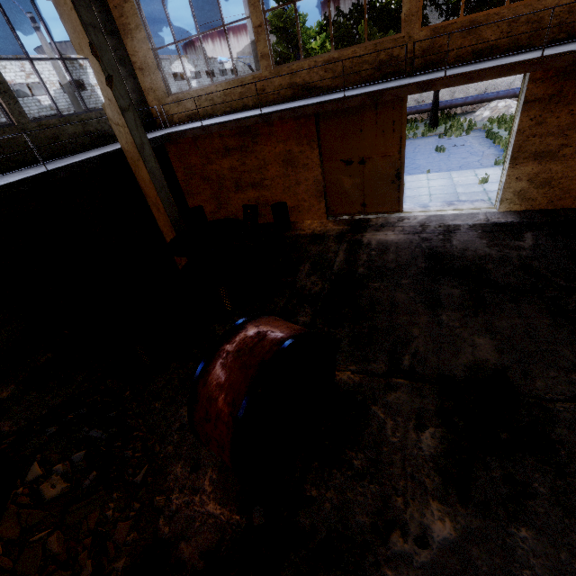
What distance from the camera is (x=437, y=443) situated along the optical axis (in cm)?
411

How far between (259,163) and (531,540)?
36.9ft

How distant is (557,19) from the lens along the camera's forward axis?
6531 millimetres

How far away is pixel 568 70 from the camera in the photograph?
6.94 meters

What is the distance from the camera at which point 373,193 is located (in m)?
10.4

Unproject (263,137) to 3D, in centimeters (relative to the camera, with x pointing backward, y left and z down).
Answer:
(-1013, 87, -530)

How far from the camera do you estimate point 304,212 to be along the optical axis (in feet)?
37.3

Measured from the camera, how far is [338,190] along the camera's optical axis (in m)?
10.7

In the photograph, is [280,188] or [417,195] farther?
[417,195]

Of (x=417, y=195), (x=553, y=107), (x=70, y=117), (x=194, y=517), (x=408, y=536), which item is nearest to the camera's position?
(x=408, y=536)

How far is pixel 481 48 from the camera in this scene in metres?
7.17

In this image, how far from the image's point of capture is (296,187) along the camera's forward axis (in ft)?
35.6

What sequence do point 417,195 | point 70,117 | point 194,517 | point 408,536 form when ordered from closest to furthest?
point 408,536 < point 194,517 < point 70,117 < point 417,195

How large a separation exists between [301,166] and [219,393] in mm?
9052

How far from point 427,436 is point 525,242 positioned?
6349 millimetres

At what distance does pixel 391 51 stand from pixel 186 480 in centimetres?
1076

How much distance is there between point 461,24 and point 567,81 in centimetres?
295

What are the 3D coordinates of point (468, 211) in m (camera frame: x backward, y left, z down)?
(-9.60, -6.02, -2.57)

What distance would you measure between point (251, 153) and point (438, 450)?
1037 centimetres

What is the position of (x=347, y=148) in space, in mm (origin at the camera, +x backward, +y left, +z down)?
(-9758, -2028, -4742)

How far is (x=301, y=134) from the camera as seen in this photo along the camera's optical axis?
31.8 ft

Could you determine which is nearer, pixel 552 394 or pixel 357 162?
pixel 552 394

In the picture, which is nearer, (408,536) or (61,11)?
(408,536)
